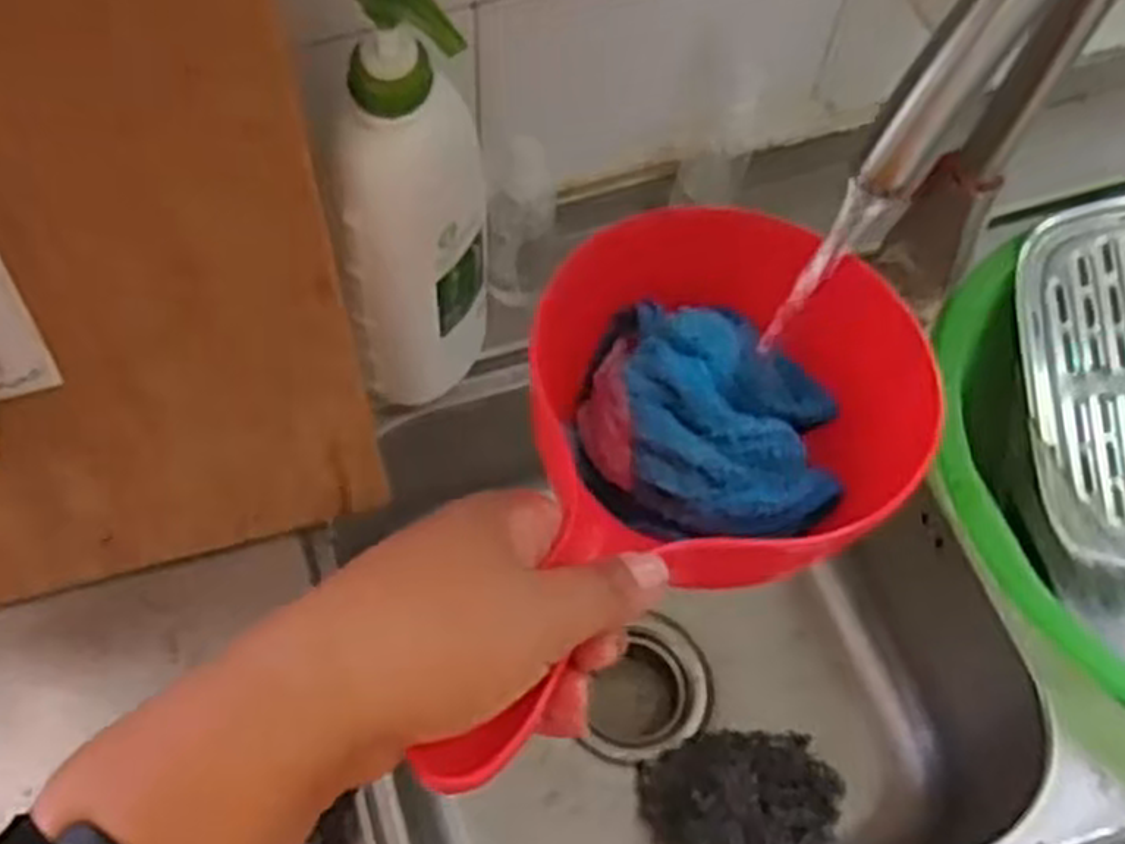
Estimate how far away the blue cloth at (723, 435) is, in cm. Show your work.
Endpoints: (570, 421), (832, 419)
True size ≈ 10.4 cm
Size in the image = sqrt((832 - 570)^2 + (421 - 419)^2) = 262 px
Focal length ≈ 1120 px
Depth = focal length * true size / size in the image = 1120 * 10.4 / 262 = 44.5 cm
